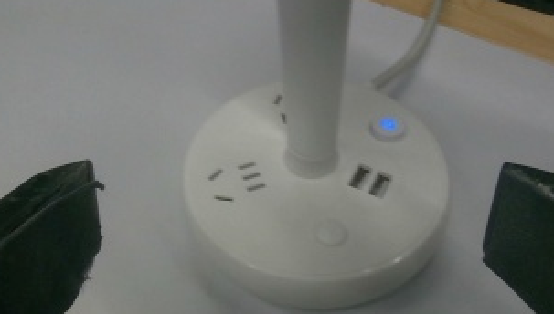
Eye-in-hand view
Which is at a greater distance from the camera, the spot at pixel column 297, row 219 or the blue light near column 386, row 126? Answer: My answer is the blue light near column 386, row 126.
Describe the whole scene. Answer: A round white base with power sockets, two USB ports and a glowing blue button stands on a pale surface, with a white post rising from it and a cord running off behind. Two dark gripper fingers show at the left and right edges.
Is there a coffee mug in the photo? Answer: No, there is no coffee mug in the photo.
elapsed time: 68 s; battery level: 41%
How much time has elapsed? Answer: The elapsed time is 68 seconds.
i need the depth for the plain round button near column 331, row 232 Answer: Its depth is about 15.3 cm.
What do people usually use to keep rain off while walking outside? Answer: People usually use an umbrella to keep the rain off.
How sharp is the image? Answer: The image is somewhat soft and grainy.
Which is nearest the camera out of the spot at pixel column 381, row 110 and the thin white pole near column 311, row 46? Answer: It looks like the thin white pole near column 311, row 46 is nearer.
